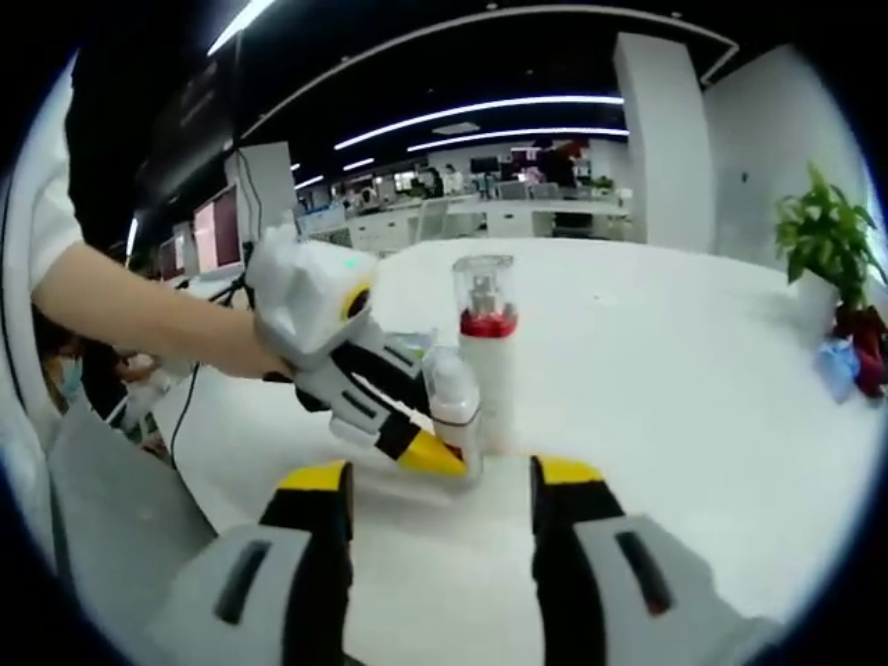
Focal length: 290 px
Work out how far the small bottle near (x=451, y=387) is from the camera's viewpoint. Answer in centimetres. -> 16.6 cm
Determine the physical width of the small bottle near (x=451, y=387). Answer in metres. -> 0.030 m
